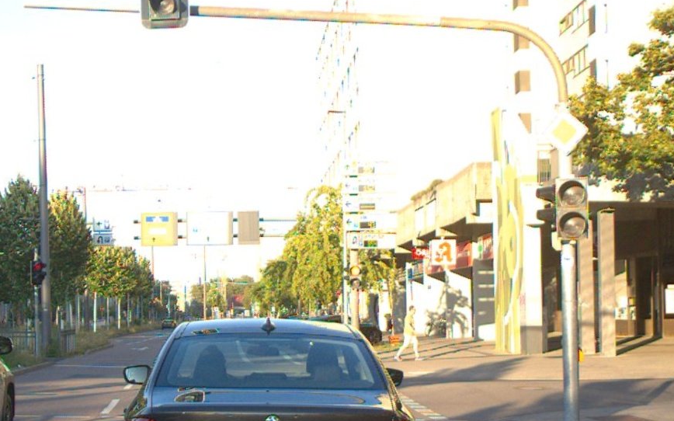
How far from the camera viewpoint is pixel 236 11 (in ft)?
54.4

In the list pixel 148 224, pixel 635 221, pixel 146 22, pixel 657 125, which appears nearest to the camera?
pixel 146 22

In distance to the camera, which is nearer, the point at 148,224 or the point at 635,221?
the point at 635,221

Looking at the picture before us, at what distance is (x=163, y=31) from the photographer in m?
16.3

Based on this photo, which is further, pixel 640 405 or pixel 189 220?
pixel 189 220

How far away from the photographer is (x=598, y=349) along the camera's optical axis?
133 feet

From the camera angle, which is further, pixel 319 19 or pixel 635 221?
pixel 635 221

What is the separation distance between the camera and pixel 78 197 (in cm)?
6164

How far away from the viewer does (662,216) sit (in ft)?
161

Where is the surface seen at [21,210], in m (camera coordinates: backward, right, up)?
(-49.97, -12.78, 0.01)

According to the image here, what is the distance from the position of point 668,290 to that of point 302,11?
35.3 metres

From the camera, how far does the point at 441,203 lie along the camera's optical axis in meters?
55.5

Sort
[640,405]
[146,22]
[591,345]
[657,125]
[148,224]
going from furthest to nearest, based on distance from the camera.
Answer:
[148,224], [591,345], [657,125], [640,405], [146,22]

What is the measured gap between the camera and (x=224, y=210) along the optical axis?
74.8m

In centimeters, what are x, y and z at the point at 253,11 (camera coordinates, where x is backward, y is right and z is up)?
(-1658, -111, 248)

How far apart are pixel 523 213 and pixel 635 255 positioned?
11696 mm

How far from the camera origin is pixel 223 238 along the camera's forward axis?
74.5 metres

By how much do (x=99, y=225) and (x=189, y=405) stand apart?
2712 inches

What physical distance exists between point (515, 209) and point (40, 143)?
54.5 ft

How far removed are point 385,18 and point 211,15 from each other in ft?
7.44

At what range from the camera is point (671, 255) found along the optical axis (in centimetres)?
4923

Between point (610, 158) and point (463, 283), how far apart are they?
27.4m

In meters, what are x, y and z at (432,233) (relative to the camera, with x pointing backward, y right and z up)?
(-63.22, 4.73, -1.10)
